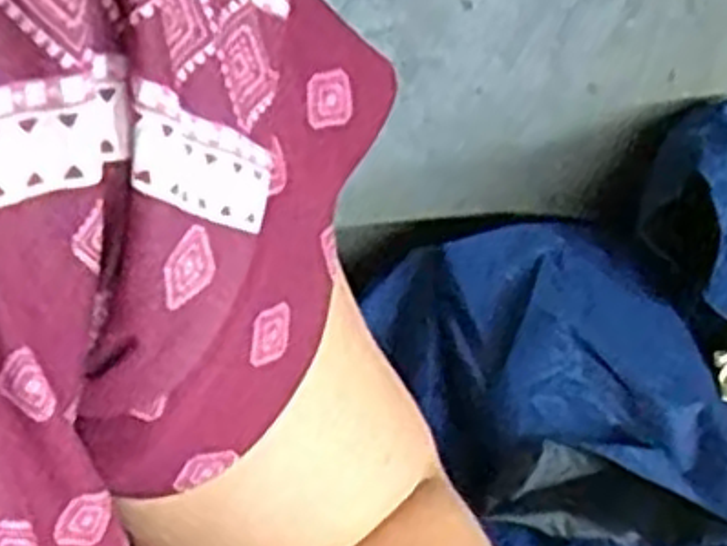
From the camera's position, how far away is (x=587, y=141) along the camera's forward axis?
1.780 feet

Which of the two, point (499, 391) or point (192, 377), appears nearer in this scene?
point (192, 377)

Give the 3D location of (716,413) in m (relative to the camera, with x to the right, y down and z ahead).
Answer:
(0.149, 0.059, 0.442)

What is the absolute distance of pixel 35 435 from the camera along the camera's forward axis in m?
0.20

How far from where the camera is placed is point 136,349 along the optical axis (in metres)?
0.20

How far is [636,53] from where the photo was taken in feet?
1.70

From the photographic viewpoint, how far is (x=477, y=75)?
1.669 feet

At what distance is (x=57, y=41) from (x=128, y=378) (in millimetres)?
64

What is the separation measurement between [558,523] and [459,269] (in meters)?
0.12

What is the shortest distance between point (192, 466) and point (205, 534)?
3.9 centimetres

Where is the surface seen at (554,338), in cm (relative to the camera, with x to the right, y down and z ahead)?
(8.0, 2.8, 44.5)

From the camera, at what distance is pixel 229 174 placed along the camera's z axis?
8.29 inches

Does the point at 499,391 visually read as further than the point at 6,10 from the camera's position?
Yes

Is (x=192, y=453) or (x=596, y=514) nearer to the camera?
(x=192, y=453)

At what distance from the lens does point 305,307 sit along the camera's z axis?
0.24 m

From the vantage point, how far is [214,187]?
8.16 inches

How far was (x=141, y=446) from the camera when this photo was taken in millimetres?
218

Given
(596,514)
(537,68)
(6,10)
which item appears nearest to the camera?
(6,10)

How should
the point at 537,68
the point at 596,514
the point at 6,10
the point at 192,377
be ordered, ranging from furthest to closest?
the point at 537,68 > the point at 596,514 > the point at 192,377 > the point at 6,10

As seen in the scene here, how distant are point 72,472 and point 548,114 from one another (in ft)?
1.22

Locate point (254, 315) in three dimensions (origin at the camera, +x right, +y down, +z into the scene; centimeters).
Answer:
(-2.2, 0.9, 22.2)

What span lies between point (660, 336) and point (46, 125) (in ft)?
1.12
